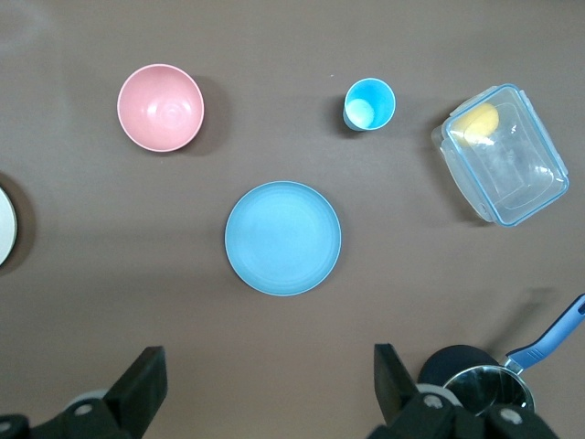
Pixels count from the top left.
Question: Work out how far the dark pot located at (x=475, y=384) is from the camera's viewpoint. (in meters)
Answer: Estimated at 0.568 meters.

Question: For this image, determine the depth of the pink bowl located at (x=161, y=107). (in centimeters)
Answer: The pink bowl located at (x=161, y=107) sits about 59.0 centimeters away.

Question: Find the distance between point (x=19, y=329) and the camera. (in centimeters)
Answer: Roughly 63.2 centimeters from the viewpoint.

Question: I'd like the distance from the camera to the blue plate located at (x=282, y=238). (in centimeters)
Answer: Roughly 62.7 centimeters from the viewpoint.

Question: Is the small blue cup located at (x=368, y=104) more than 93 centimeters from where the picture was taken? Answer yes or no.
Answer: No

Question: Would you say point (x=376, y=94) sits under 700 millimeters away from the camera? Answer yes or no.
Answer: Yes

